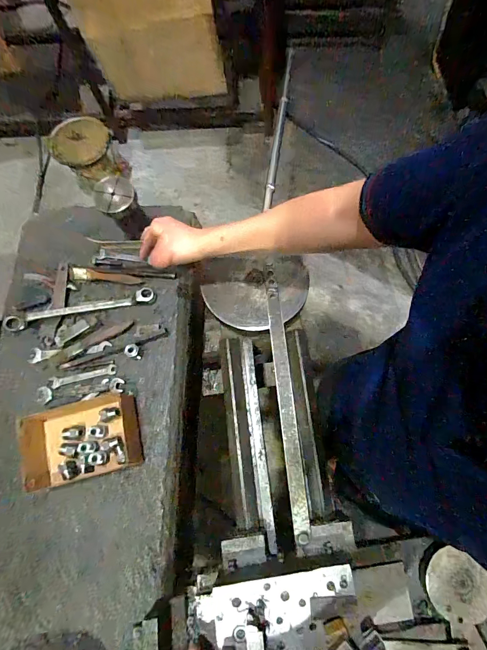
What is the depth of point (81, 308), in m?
0.576
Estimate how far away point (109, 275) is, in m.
0.598
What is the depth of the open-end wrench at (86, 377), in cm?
56.6
